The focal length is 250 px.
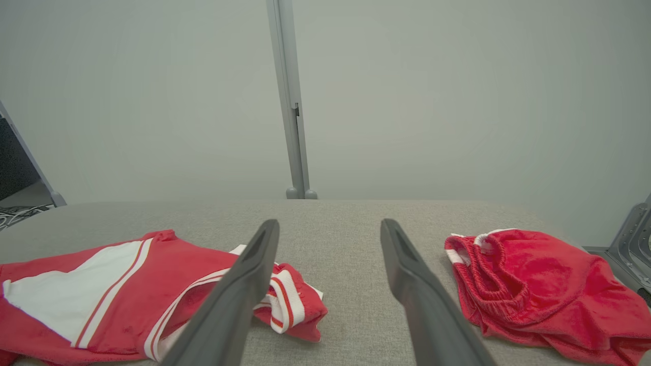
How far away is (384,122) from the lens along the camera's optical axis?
675 millimetres

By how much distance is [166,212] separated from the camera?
480 mm

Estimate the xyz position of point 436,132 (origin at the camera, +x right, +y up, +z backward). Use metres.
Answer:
(0.301, 0.190, -0.669)

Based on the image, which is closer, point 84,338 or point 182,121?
point 84,338

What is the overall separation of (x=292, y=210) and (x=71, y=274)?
0.30 metres

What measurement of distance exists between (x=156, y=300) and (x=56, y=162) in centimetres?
109.0

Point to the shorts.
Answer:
(529,275)

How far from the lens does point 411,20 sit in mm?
554

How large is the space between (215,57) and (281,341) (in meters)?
0.72

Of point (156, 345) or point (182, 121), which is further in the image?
point (182, 121)

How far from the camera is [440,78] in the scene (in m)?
0.60

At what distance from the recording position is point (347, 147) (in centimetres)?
72.4

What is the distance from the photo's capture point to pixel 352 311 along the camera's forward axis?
0.841 feet

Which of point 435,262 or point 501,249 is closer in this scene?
point 501,249

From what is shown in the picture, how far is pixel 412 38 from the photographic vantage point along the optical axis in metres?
0.57

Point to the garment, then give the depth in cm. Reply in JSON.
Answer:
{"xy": [178, 260], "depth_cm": 28.5}

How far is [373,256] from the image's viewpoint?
0.33 metres

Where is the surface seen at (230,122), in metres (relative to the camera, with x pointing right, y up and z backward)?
(-0.279, 0.241, -0.746)

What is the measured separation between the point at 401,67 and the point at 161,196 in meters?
0.90
